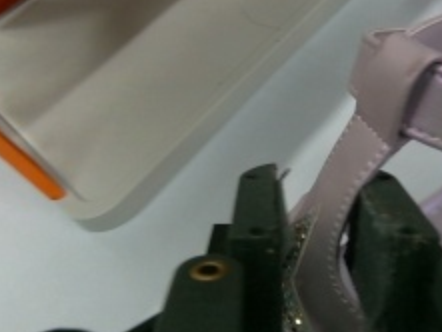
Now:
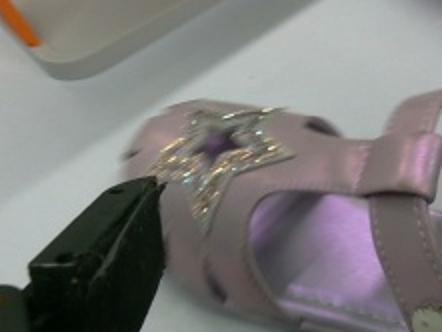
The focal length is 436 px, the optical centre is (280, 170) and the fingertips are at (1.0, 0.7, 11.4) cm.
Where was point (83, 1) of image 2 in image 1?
[103, 124]
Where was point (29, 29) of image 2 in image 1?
[48, 183]
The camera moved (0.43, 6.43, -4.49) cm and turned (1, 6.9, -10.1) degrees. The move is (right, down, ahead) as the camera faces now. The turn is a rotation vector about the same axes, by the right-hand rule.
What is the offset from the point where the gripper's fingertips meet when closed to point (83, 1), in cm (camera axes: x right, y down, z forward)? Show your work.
In image 1: (103, 124)
Lens distortion: small
Without the rotation = (103, 124) rotated by (-1, -6.9, 10.1) degrees = (50, 92)
Disparity in y = 92 - 1 = 91 px
Pixels from centre = 92 - 170 = -78 px
Depth = (focal length × move down - pixels from centre × move ahead) / disparity = (436 × 6.43 - (-78) × (-4.49)) / 91 = (2803.48 - 350.22) / 91 = 2453.26 / 91 = 27.0 cm
Right of the camera ≈ -12.3 cm
Down from the camera ≈ -10.6 cm
Offset = (right, down, depth) - fingertips = (-12.3, -10.6, 27.0) - (1.0, 0.7, 11.4) = (-13.3, -11.3, 15.6) cm
Would the fingertips close on that exact spot? no
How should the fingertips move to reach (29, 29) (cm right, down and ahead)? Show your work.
In image 1: (48, 183)
Lens distortion: small
Without the rotation = (48, 183) rotated by (-1, -6.9, 10.1) degrees = (-23, 143)
Disparity in y = 143 - 29 = 114 px
Pixels from centre = 143 - 170 = -27 px
Depth = (focal length × move down - pixels from centre × move ahead) / disparity = (436 × 6.43 - (-27) × (-4.49)) / 114 = (2803.48 - 121.23) / 114 = 2682.25 / 114 = 23.5 cm
Right of the camera ≈ -13.7 cm
Down from the camera ≈ -7.7 cm
Offset = (right, down, depth) - fingertips = (-13.7, -7.7, 23.5) - (1.0, 0.7, 11.4) = (-14.7, -8.4, 12.1) cm
Would the fingertips close on that exact spot? no
